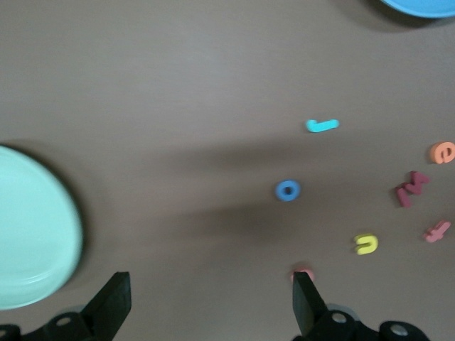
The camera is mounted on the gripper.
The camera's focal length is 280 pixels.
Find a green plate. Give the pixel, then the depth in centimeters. (28, 227), 32.3 cm
